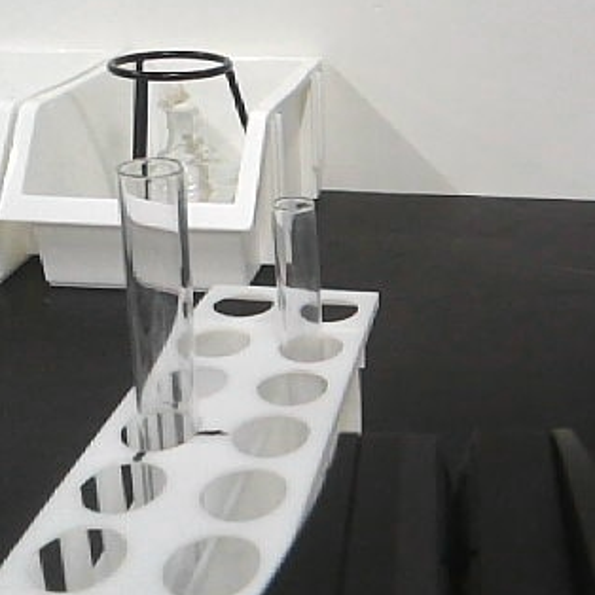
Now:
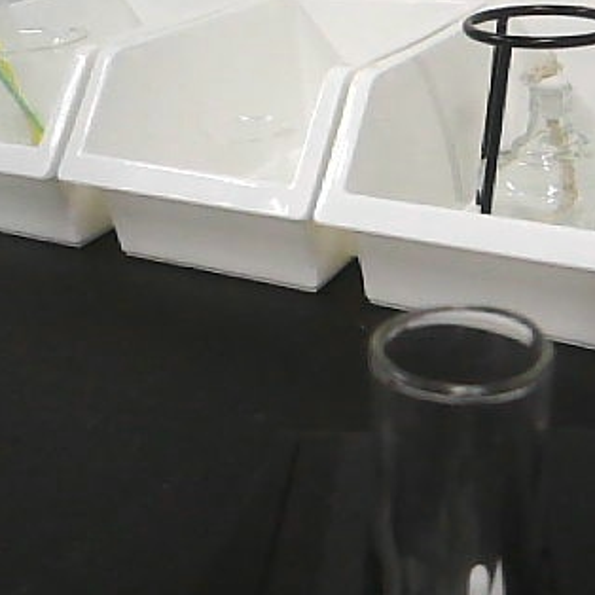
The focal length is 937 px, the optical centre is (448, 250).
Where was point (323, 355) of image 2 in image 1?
[16, 320]
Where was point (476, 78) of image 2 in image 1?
[121, 109]
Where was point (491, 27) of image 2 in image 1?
[131, 67]
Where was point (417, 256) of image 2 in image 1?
[88, 239]
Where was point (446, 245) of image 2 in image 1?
[111, 224]
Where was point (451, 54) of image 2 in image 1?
[98, 90]
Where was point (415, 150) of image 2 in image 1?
[76, 164]
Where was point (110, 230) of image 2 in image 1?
out of view
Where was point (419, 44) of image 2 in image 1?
[71, 82]
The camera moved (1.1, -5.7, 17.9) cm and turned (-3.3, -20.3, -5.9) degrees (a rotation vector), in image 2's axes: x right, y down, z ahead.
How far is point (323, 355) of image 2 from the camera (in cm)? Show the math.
In image 1: (16, 320)
Lens distortion: small
Corrected for the turn = (16, 320) rotated by (3.3, 20.3, 5.9) degrees = (373, 237)
Disparity in y = 237 - 355 = -118 px
Pixels from centre = 237 - 250 = -13 px
Depth = (focal length × move down - pixels from centre × move ahead) / disparity = (937 × (-5.7) - (-13) × 17.9) / (-118) = (-5340.9 - (-232.7)) / (-118) = -5108.2 / (-118) = 43.3 cm
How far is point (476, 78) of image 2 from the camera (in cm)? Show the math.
In image 1: (121, 109)
Lens distortion: small
Corrected for the turn = (121, 109) rotated by (3.3, 20.3, 5.9) degrees = (481, 47)
Disparity in y = 47 - 78 = -31 px
Pixels from centre = 47 - 250 = -203 px
Depth = (focal length × move down - pixels from centre × move ahead) / disparity = (937 × (-5.7) - (-203) × 17.9) / (-31) = (-5340.9 - (-3633.7)) / (-31) = -1707.2 / (-31) = 55.1 cm
